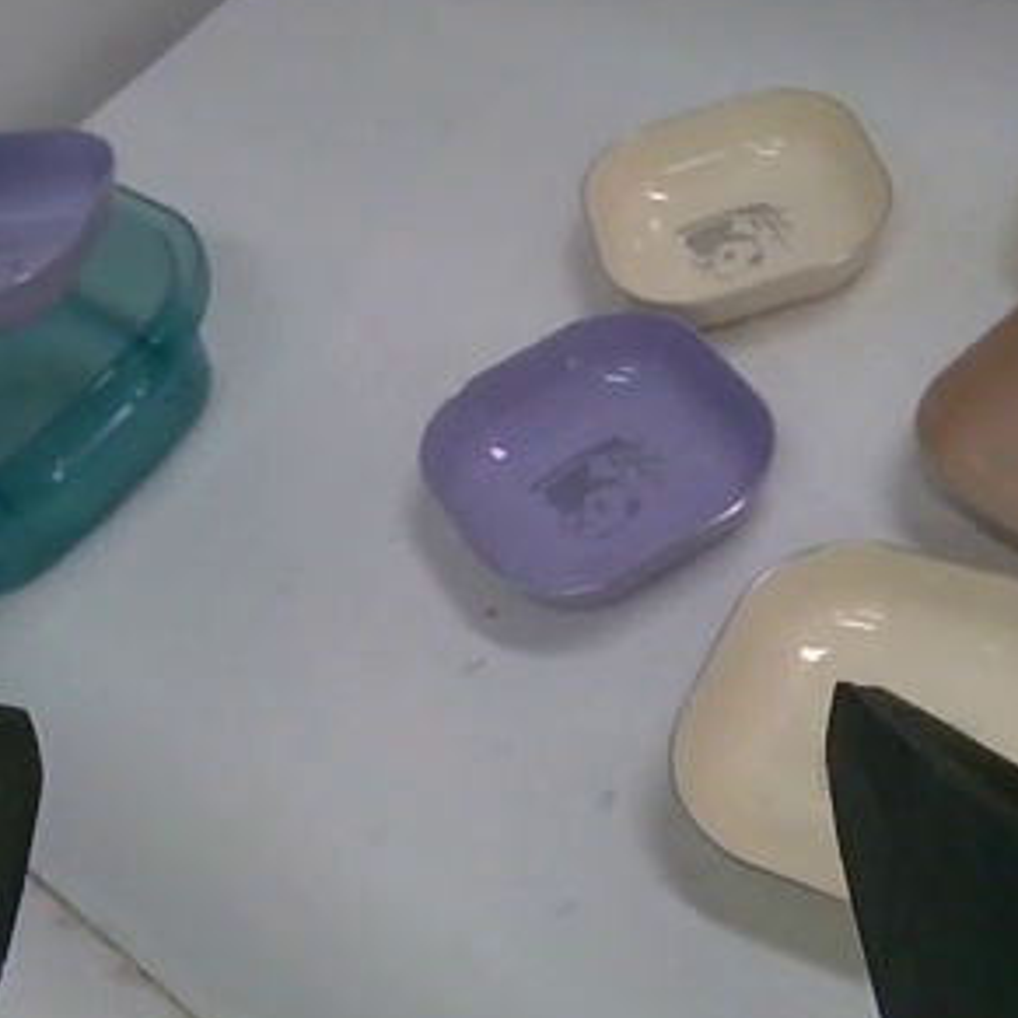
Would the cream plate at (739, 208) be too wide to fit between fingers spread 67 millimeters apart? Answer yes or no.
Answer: Yes.
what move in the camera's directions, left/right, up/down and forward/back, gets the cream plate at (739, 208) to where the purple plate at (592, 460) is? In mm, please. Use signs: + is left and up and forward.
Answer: 83, -137, -79
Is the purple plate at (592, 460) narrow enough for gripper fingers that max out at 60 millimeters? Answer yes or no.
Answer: No.
